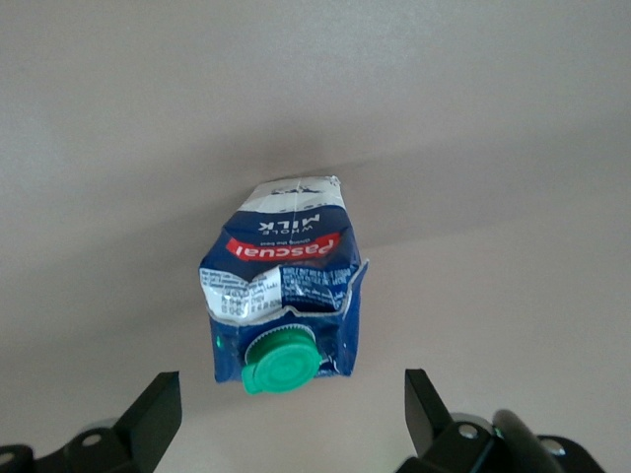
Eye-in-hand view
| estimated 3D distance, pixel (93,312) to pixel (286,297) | 12 inches. |
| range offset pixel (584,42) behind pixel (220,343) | 6 inches. |
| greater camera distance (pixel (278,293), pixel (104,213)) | Pixel (104,213). |
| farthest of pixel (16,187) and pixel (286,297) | Pixel (16,187). |
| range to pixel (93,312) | 15 inches. |
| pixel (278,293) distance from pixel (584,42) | 13 inches. |
